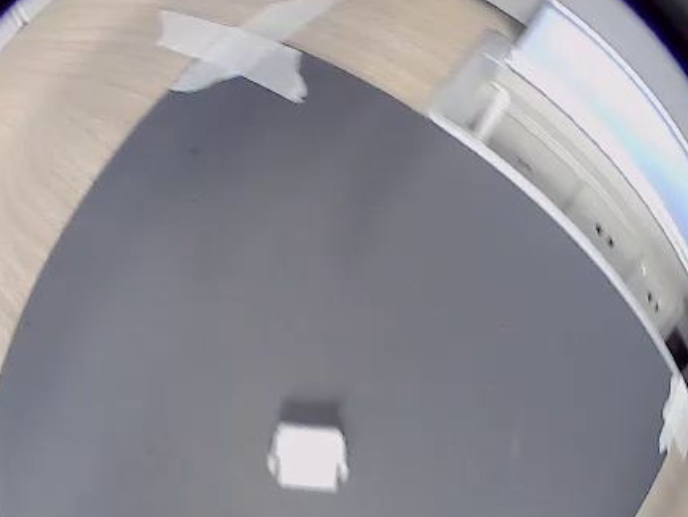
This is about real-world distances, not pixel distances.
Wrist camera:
[INFO] distance pixel (102, 416) to pixel (15, 398): 6.4 cm
[INFO] distance camera to pixel (102, 416): 16.2 cm
[INFO] pixel (246, 61) depth estimate: 20.3 cm
[INFO] pixel (270, 140) distance from lens: 19.4 cm
[INFO] nearer item, pixel (533, 371) vs pixel (631, 279): pixel (533, 371)
[INFO] sensor-to-pixel (15, 398) distance: 15.6 cm
[INFO] pixel (316, 414) distance from viewpoint: 17.4 cm
